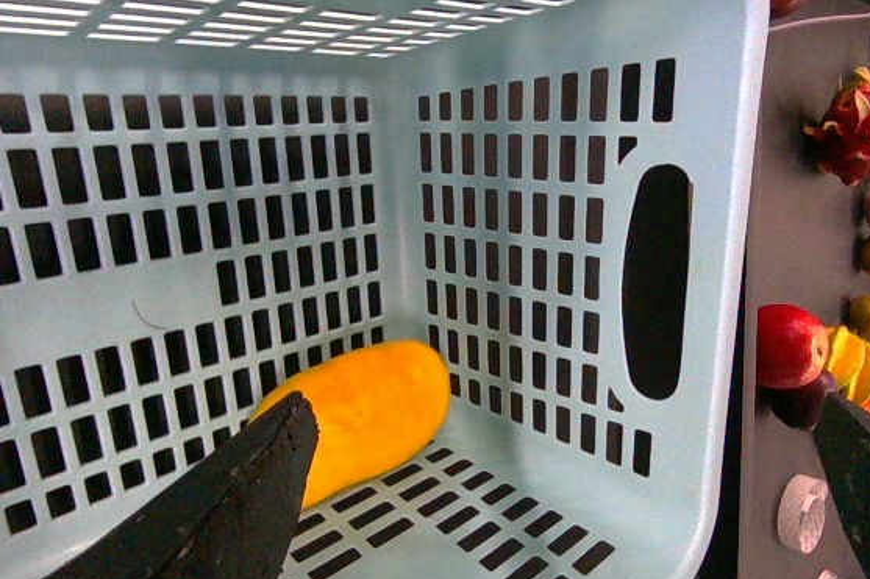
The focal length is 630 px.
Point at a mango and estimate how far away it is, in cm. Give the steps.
Position in the image: (361, 411)
Endpoints: (334, 358), (386, 473)
Span in pixels = √((386 − 334)² + (473 − 358)²) = 126 px
Physical span ≈ 6.9 cm
Distance = focal length × physical span ÷ span in pixels = 630 × 6.9 ÷ 126 = 34.5 cm
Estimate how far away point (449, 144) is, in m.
0.337
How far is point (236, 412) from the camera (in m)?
0.319
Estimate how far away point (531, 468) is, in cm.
33.5
